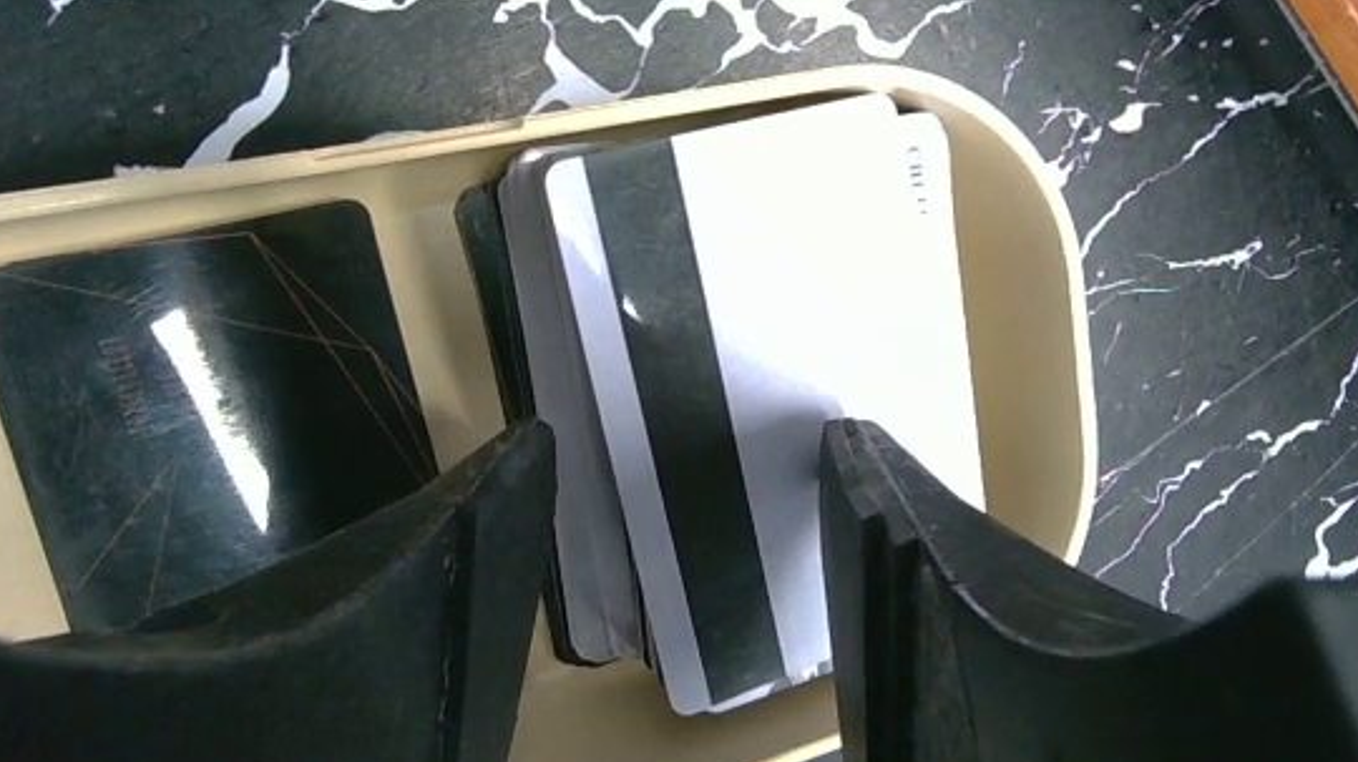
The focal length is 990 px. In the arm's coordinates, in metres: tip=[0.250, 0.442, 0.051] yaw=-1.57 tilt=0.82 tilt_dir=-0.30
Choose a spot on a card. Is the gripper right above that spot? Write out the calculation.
Card: at (209, 401)
Where the gripper would land: (684, 435)
Error right in the image ~ -0.068 m
Error up in the image ~ 0.005 m
Image right, in the arm's axes = (cos(yaw), sin(yaw)) = (cos(-1.57), sin(-1.57)) = (0.001, -1.000)
Image up, in the arm's axes = (-sin(yaw), cos(yaw)) = (1.000, 0.001)
Move = error right * image right + error up * image up = -0.068 * (0.001, -1.000) + 0.005 * (1.000, 0.001) = (0.005, 0.068) m
New position = tip + move = (0.250, 0.442) + (0.005, 0.068) = (0.255, 0.510) m
Distance to move = sqrt(0.005**2 + 0.068**2) = 0.068 m
Lined up (within 0.02 m)? 0.068 >= 0.02, so no
